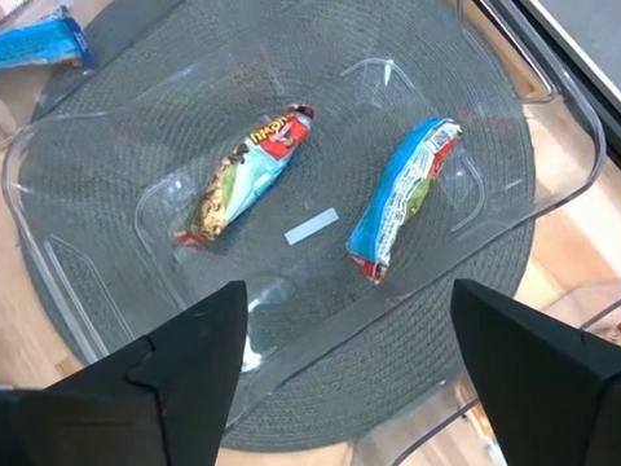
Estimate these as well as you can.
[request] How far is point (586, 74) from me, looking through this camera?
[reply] Approx. 0.299m
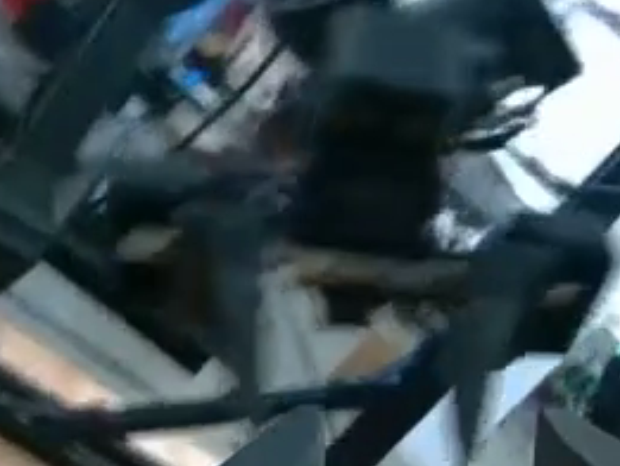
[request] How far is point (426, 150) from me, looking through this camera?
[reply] Approx. 0.271m
